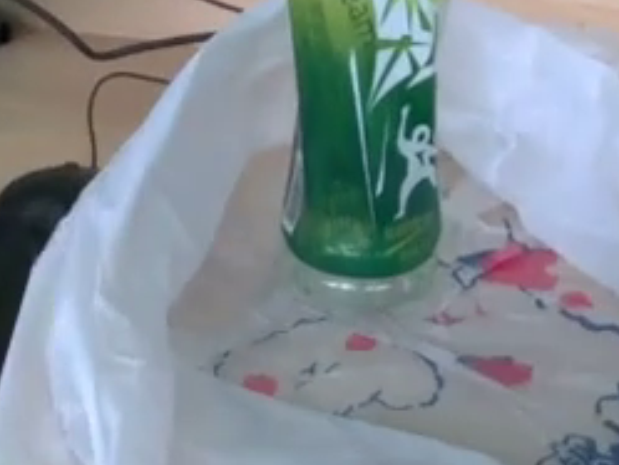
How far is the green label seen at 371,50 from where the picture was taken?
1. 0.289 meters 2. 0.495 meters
1. 0.289 meters
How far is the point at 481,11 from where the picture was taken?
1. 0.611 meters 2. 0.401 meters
2. 0.401 meters
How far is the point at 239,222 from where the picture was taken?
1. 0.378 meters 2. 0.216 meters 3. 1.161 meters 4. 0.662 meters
1. 0.378 meters
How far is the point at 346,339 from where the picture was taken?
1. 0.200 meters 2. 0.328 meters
2. 0.328 meters
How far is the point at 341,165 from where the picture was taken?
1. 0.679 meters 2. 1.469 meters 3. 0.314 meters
3. 0.314 meters
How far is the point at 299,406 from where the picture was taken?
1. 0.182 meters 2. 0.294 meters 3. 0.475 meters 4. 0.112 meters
2. 0.294 meters
